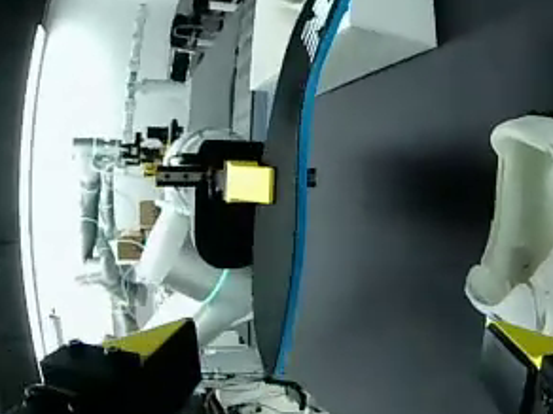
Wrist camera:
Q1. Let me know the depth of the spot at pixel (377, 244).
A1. 616 millimetres.

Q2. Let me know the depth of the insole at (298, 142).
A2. 198 millimetres.

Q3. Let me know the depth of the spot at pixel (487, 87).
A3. 396 millimetres.

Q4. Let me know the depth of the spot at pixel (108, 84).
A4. 4309 millimetres.

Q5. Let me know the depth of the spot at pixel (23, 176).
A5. 4031 millimetres.

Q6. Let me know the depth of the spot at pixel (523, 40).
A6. 339 millimetres.

